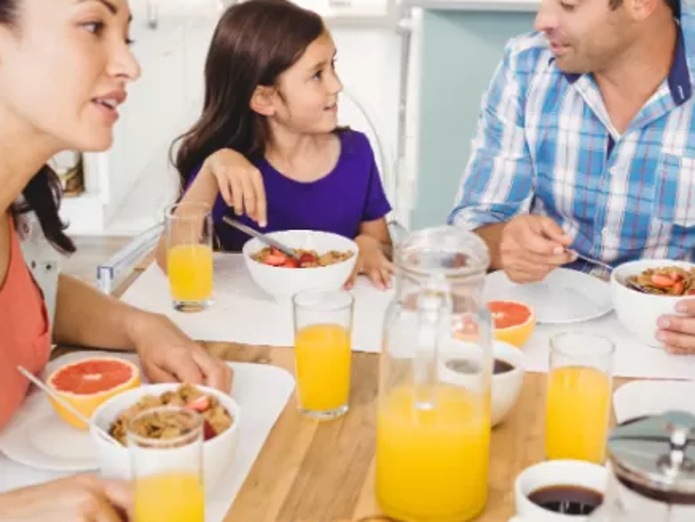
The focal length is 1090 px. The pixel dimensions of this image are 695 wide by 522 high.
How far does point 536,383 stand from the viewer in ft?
4.59

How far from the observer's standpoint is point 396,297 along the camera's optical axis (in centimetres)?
110

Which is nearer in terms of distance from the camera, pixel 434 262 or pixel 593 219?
pixel 434 262

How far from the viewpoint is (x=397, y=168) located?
384 centimetres

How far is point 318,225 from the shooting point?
2.23 meters

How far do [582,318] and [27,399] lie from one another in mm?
786

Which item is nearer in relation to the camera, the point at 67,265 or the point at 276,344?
the point at 276,344

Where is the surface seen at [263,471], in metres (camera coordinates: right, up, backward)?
(-0.09, -0.23, -1.20)

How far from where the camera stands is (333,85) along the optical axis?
2.14 metres

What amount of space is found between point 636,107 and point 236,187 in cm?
77

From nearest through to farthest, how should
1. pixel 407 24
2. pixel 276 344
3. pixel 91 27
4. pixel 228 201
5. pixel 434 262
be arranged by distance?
pixel 434 262, pixel 91 27, pixel 276 344, pixel 228 201, pixel 407 24

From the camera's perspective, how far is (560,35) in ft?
6.54

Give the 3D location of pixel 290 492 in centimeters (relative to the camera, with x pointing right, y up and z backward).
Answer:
(-6, -24, -116)

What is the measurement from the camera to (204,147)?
218 centimetres

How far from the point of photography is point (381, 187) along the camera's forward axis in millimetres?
2339

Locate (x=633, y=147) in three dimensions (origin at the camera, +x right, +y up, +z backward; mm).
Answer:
(534, 211, -1993)

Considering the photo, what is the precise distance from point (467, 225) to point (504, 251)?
392 millimetres

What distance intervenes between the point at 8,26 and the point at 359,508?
26.2 inches

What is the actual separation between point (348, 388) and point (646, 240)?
936mm

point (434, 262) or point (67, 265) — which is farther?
point (67, 265)

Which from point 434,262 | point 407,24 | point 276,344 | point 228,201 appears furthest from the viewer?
point 407,24

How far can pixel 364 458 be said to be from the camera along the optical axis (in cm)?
123

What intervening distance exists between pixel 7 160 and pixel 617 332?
869mm
